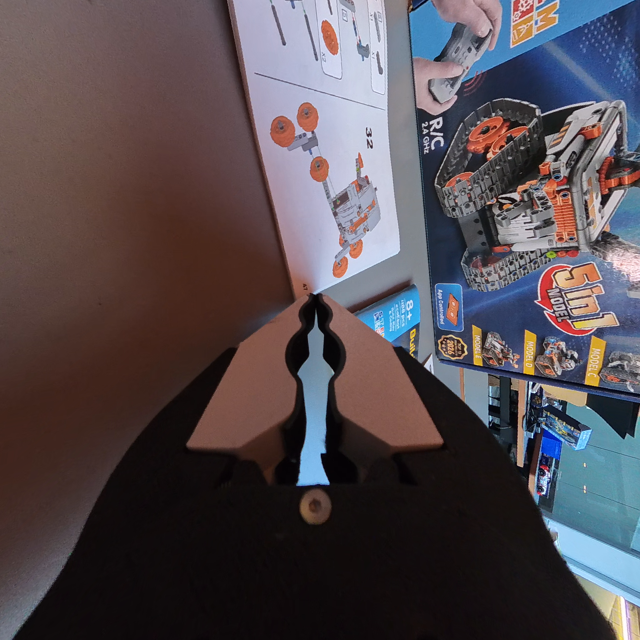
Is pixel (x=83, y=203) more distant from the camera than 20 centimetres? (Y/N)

N

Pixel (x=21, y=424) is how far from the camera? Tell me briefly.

Pixel (x=21, y=424) is at a depth of 7.6 centimetres.

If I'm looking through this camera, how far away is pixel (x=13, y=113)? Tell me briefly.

Pixel (x=13, y=113) has a depth from the camera of 7.0 centimetres.

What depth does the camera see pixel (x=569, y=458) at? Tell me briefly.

The range from the camera to pixel (x=569, y=458) is 408.0 centimetres.

